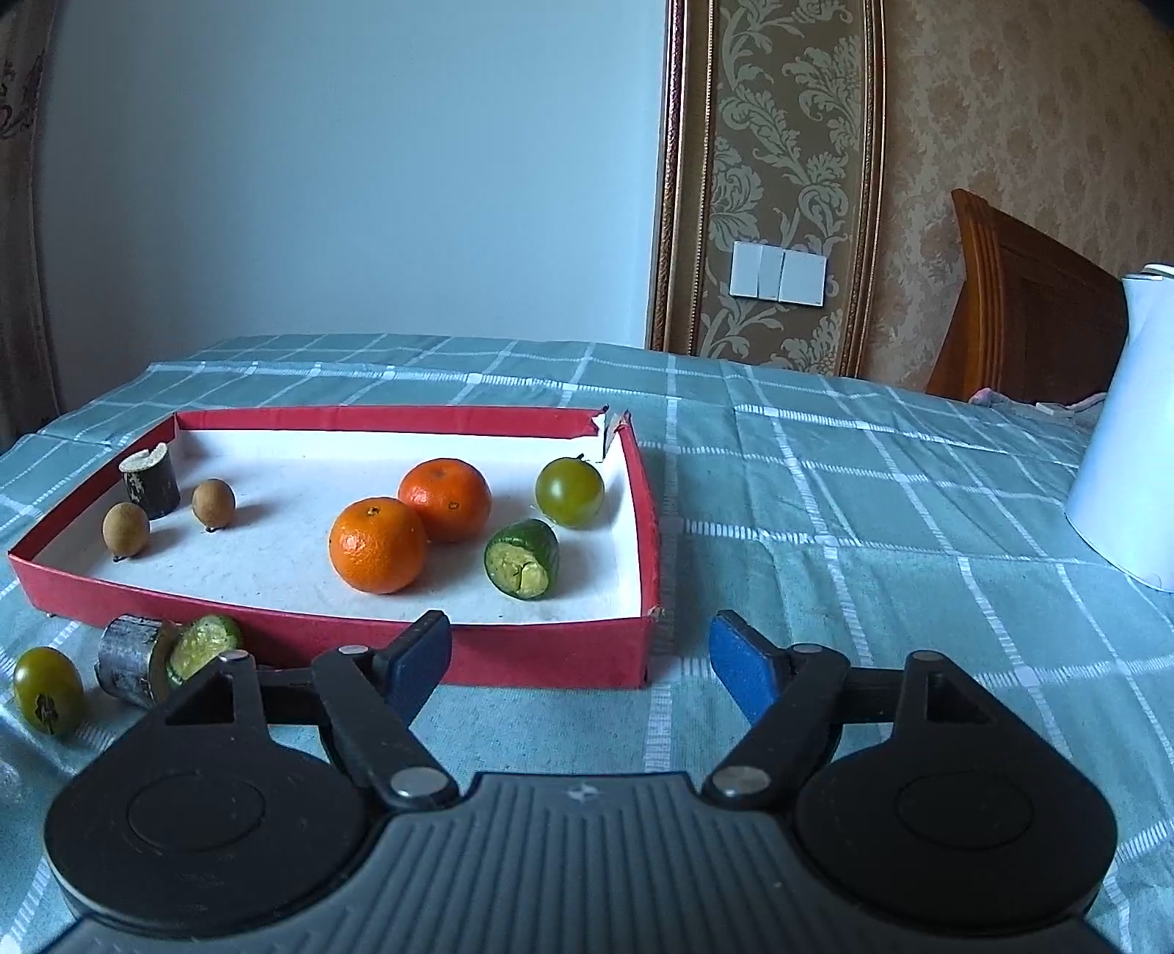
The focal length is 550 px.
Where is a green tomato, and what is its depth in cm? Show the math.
Pixel: (569, 490)
Edges: (538, 476), (601, 507)
Span in pixels = √((601 − 538)² + (507 − 476)²) = 70 px
Actual span ≈ 3.5 cm
Depth = focal length × actual span ÷ span in pixels = 550 × 3.5 ÷ 70 = 27.5 cm
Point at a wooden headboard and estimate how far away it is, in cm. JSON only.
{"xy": [1020, 299], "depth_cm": 80.8}
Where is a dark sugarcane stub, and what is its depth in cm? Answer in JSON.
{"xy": [150, 481], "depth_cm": 24.6}
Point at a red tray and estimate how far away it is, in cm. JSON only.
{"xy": [469, 665], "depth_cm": 17.8}
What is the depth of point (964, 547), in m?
0.28
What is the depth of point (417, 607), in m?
0.22
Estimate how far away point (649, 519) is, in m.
0.23
